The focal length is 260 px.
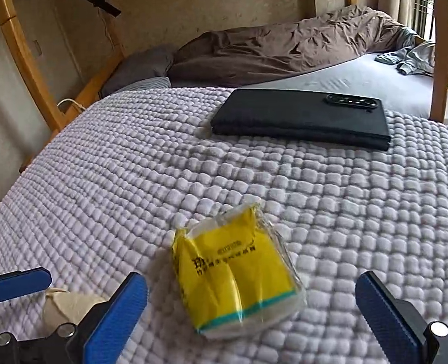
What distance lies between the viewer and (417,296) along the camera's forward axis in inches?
4.07

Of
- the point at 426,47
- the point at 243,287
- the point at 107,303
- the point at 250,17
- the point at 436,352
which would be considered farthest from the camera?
the point at 250,17

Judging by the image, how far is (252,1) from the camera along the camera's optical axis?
1.812 m

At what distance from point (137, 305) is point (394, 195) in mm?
172

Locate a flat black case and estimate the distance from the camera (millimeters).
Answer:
(302,122), 207 millimeters

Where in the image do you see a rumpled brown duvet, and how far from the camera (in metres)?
(287, 44), 1.392 metres

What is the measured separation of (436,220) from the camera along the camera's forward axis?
5.14 inches

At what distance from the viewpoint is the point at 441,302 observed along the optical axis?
95 mm

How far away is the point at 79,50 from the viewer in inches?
70.53

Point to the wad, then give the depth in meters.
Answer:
(64, 307), 0.114 meters

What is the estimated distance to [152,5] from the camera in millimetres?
1703

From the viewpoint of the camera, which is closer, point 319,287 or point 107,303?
point 107,303

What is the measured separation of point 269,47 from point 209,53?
0.361 meters

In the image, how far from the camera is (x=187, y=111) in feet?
0.934

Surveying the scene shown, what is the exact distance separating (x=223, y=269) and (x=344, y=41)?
1730 mm

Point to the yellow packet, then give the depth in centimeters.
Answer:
(234, 277), 12.0 centimeters

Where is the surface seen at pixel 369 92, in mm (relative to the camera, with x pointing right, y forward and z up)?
(648, 1004, 427)

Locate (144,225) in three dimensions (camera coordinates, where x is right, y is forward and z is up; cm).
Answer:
(-5.9, 18.4, -3.1)

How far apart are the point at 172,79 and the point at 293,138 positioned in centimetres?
135.2

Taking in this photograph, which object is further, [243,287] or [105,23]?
[105,23]

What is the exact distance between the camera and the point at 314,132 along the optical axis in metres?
0.204
